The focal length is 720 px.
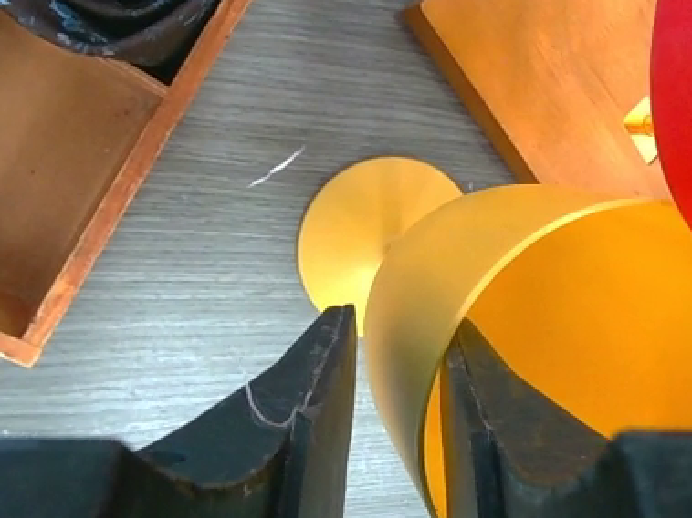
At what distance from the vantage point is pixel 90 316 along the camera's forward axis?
26.2 cm

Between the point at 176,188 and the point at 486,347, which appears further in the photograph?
the point at 176,188

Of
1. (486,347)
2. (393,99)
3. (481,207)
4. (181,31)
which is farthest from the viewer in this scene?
(393,99)

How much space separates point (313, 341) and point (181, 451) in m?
0.05

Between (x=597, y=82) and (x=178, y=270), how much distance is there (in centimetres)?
18.4

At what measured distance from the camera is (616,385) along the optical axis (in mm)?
192

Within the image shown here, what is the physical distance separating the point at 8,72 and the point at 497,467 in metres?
0.22

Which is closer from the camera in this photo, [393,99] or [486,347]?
[486,347]

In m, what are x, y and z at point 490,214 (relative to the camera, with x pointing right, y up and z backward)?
(0.033, 0.010, -0.160)

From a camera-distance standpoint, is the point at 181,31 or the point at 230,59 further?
the point at 230,59

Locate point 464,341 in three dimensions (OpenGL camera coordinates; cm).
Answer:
(2.1, -1.4, -12.4)

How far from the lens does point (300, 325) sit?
28.8cm

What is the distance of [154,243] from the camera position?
0.867 ft

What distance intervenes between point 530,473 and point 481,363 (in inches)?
1.79

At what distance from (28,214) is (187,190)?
5.3 centimetres

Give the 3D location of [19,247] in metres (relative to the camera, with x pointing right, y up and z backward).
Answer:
(-0.108, 0.004, -0.247)

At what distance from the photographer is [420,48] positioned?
28.3cm

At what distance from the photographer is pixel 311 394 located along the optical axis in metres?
0.10

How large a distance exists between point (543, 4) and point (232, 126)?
0.426 ft

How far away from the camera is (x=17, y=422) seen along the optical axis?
260 millimetres

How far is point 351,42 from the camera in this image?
0.27m

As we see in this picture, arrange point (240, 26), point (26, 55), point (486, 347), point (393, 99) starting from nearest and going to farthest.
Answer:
point (486, 347) → point (26, 55) → point (240, 26) → point (393, 99)

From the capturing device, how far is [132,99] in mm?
249
